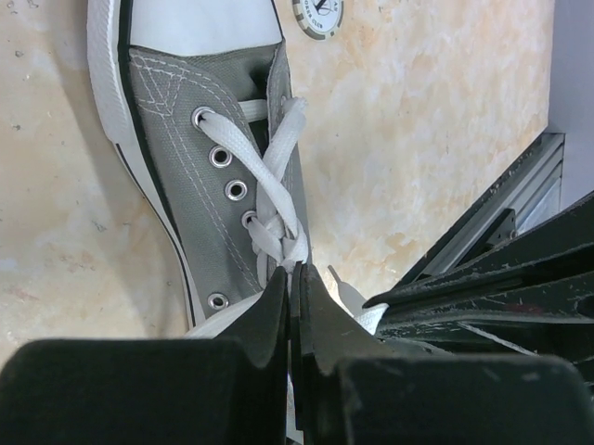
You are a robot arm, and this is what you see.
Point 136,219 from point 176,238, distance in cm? approx. 2.4 cm
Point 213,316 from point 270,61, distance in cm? approx. 11.0 cm
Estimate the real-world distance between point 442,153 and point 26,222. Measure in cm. approx. 33.1 cm
